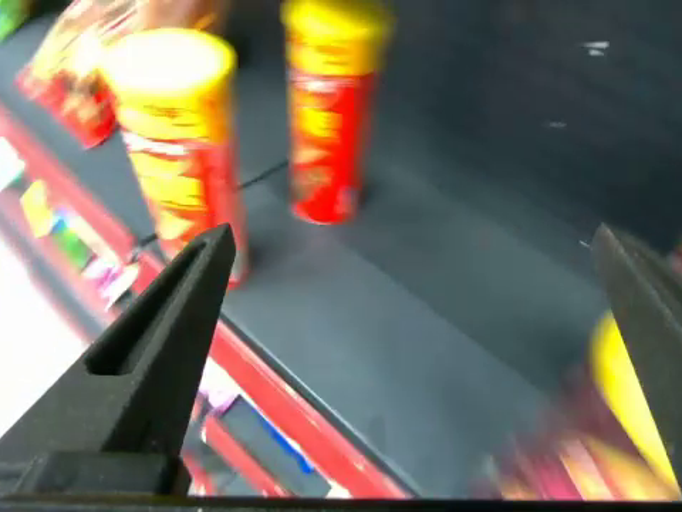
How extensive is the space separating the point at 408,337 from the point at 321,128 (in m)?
0.200

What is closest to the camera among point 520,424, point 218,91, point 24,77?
point 218,91

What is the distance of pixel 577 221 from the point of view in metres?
0.455

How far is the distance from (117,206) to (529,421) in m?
0.447

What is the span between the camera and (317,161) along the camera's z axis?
43.8cm

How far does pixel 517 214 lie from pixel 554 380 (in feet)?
0.620

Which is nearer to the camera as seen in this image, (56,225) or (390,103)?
(390,103)

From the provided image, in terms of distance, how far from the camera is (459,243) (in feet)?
1.632

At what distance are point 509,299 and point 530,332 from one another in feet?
0.130

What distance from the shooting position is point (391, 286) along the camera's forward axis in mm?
452

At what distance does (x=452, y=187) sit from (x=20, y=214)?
0.940 m

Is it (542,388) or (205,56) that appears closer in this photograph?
(205,56)

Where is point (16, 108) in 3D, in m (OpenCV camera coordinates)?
(-0.393, -0.179, 0.597)

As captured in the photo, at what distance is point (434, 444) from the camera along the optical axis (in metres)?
0.350

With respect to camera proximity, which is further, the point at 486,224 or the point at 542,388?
the point at 486,224

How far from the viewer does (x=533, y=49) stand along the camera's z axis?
401mm

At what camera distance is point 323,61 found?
365 millimetres

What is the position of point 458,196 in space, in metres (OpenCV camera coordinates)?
(0.141, -0.069, 0.544)

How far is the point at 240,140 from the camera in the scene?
0.589 m

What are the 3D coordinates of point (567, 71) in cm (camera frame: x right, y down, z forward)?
(19.8, -16.0, 39.0)

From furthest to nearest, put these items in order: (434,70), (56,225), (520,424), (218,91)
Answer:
(56,225)
(434,70)
(520,424)
(218,91)

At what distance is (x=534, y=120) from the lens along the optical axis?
43.3 centimetres

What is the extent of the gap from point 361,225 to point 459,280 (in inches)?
4.76
